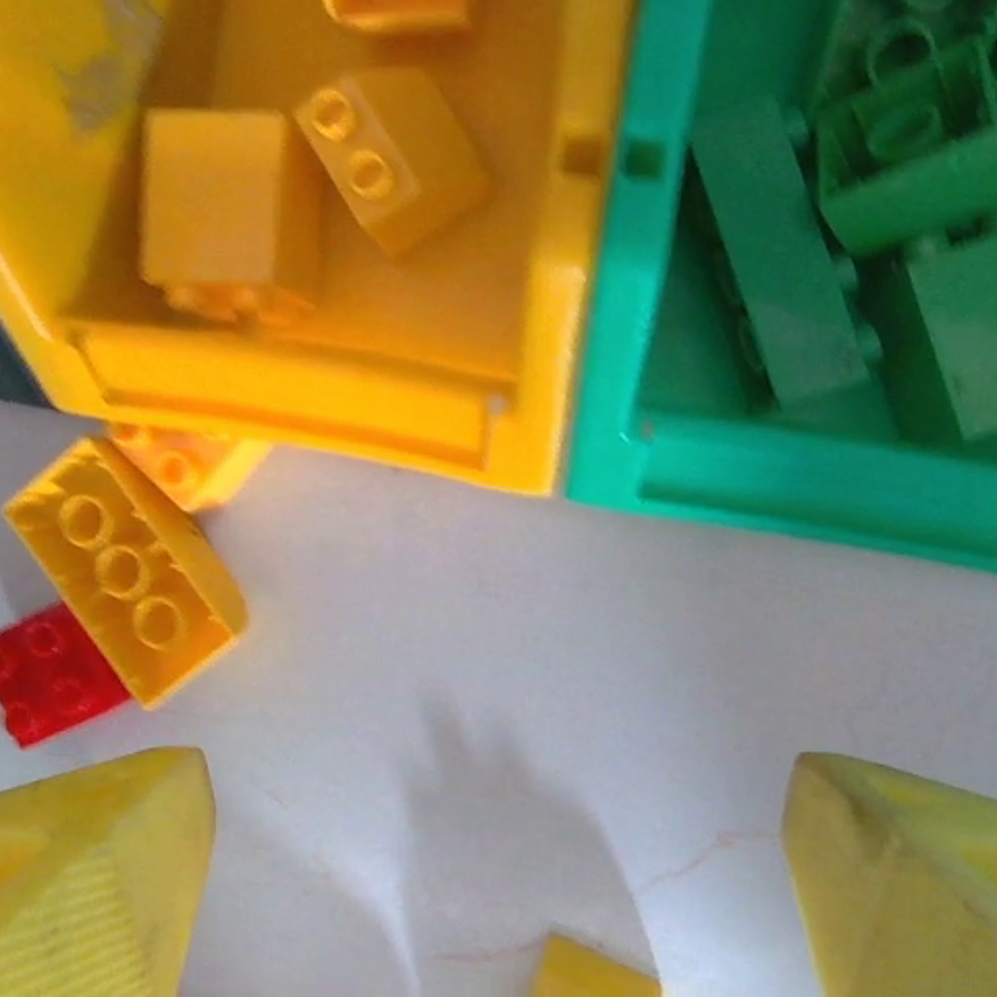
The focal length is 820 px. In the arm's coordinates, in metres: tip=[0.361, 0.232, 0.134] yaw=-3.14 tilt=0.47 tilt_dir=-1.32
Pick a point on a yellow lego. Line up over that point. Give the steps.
Yellow lego: at (395, 150)
Spot straight below the gripper: (554, 622)
Error right in the image: about -0.034 m
Error up in the image: about 0.108 m
Image right, in the arm's axes = (cos(yaw), sin(yaw)) = (cos(-3.14), sin(-3.14)) = (-1.000, -0.002)
Image up, in the arm's axes = (-sin(yaw), cos(yaw)) = (0.002, -1.000)
Move = error right * image right + error up * image up = -0.034 * (-1.000, -0.002) + 0.108 * (0.002, -1.000) = (0.034, -0.108) m
Goal = tip + move = (0.361, 0.232) + (0.034, -0.108) = (0.395, 0.124) m
Length of the move = sqrt(0.034^2 + (-0.108)^2) = 0.113 m
Lined up before the move (within 0.02 m)? 0.113 >= 0.02, so no
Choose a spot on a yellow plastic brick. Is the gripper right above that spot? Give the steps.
Yellow plastic brick: at (131, 566)
Spot straight below the gripper: (554, 622)
Error right in the image: about -0.106 m
Error up in the image: about 0.014 m
Image right, in the arm's axes = (cos(yaw), sin(yaw)) = (cos(-3.14), sin(-3.14)) = (-1.000, -0.002)
Image up, in the arm's axes = (-sin(yaw), cos(yaw)) = (0.002, -1.000)
Move = error right * image right + error up * image up = -0.106 * (-1.000, -0.002) + 0.014 * (0.002, -1.000) = (0.106, -0.014) m
Goal = tip + move = (0.361, 0.232) + (0.106, -0.014) = (0.467, 0.218) m
Length of the move = sqrt(0.106^2 + (-0.014)^2) = 0.107 m
Lined up (within 0.02 m)? 0.107 >= 0.02, so no
